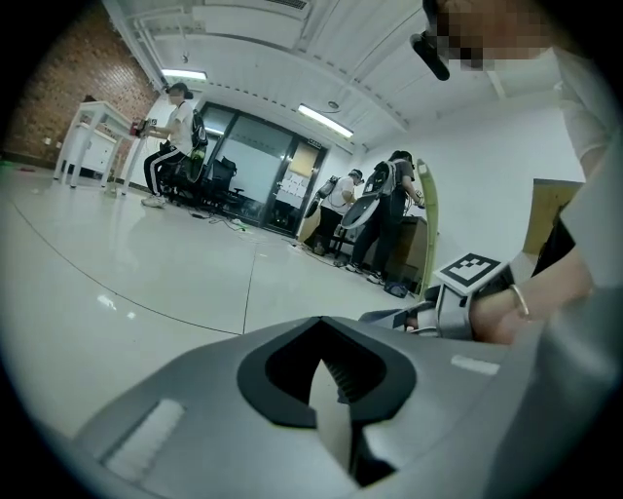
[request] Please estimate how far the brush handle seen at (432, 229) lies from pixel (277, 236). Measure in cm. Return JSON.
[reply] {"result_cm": 260.9}
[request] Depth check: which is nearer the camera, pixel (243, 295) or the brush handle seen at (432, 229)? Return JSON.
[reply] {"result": "brush handle seen at (432, 229)"}
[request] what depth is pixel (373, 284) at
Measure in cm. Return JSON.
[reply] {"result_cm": 122.8}
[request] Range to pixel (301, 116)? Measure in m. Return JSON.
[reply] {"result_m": 2.778}
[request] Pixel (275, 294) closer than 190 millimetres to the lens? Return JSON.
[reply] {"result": false}
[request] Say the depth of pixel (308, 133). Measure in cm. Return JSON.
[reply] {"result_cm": 314.0}
